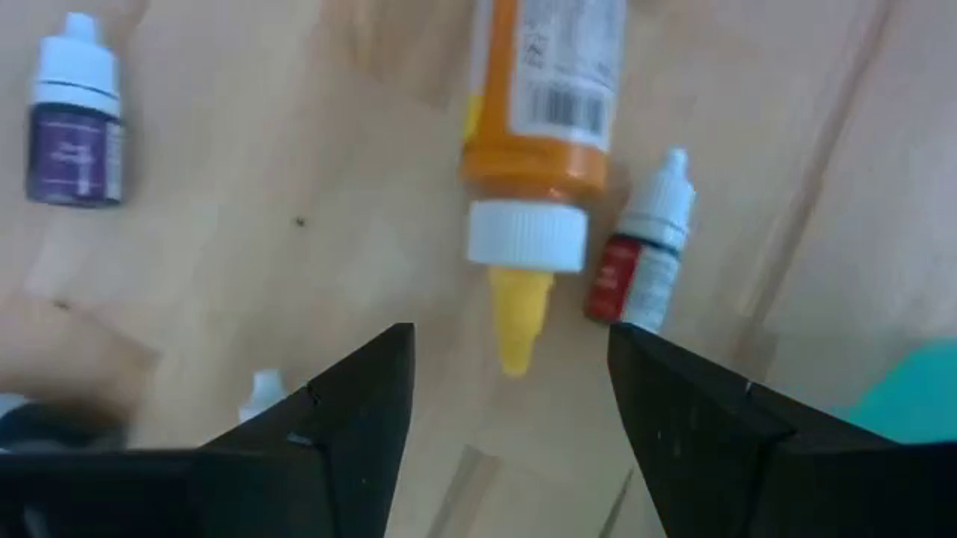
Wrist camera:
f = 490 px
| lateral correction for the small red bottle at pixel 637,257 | Right |
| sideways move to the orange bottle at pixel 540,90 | Right: 0.3 centimetres |
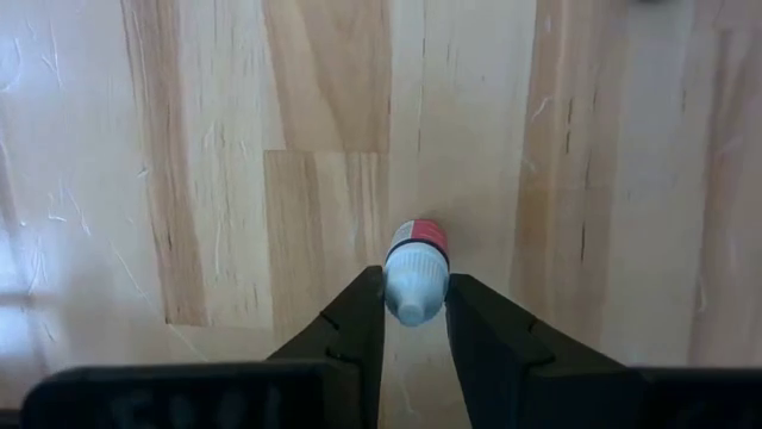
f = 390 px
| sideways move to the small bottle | Left: 0.2 centimetres |
